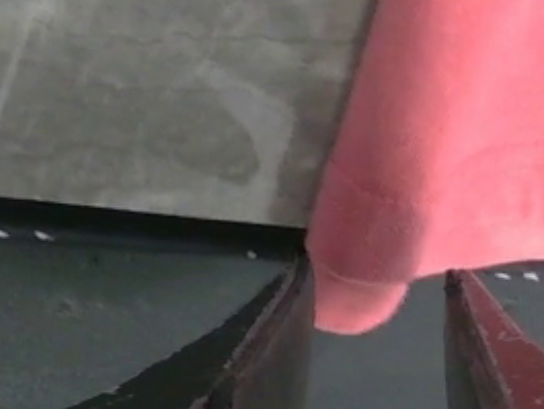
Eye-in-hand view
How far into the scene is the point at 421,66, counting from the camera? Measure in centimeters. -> 13.5 cm
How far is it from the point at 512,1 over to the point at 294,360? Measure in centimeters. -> 6.9 cm
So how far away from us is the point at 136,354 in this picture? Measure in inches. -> 6.8 in
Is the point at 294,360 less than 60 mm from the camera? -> no
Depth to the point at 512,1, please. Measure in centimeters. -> 13.1 cm
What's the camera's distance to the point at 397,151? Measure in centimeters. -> 14.4 cm
